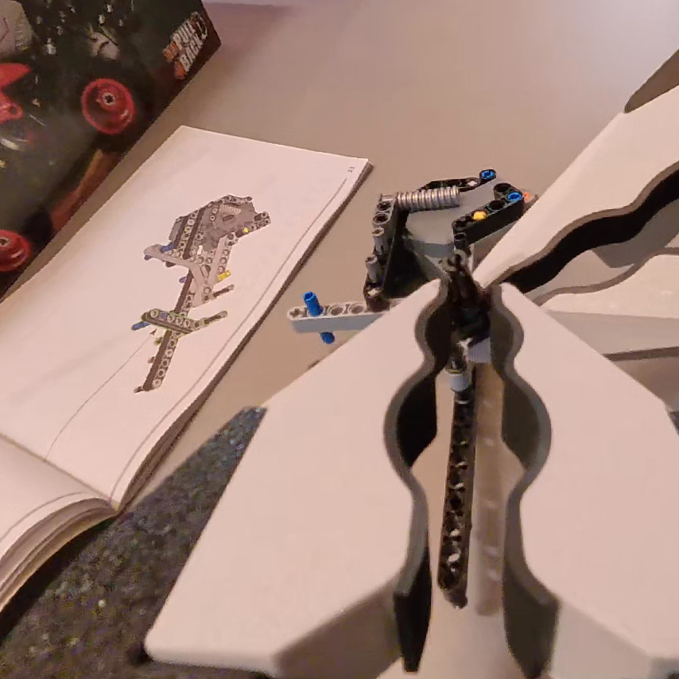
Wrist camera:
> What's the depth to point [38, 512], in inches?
9.3 inches.
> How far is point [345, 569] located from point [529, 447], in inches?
1.5 inches.
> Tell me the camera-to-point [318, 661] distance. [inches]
2.6 inches.
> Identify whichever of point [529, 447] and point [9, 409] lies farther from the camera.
Point [9, 409].
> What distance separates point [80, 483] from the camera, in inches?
10.1 inches.
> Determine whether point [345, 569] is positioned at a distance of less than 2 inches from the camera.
No.
